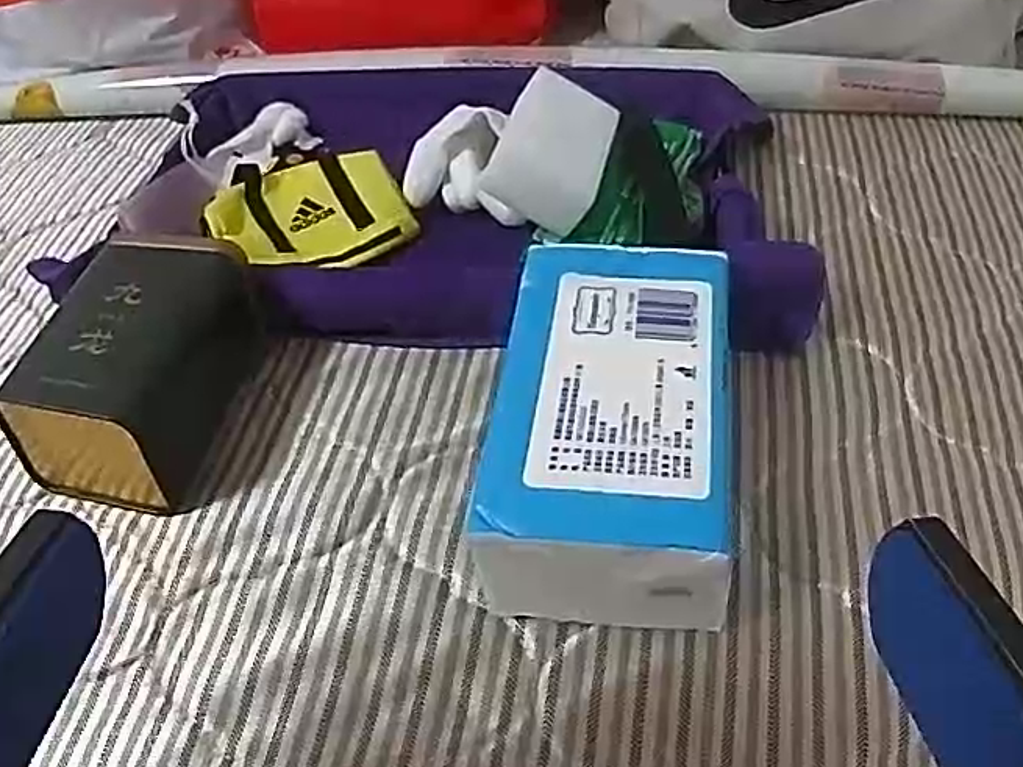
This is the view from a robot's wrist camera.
Input: Which is farther out, the purple cloth at (x=447, y=285) or the blue box?
1) the blue box 2) the purple cloth
Output: 2
Input: the blue box how wide
1) 60 mm 2) 88 mm
Output: 2
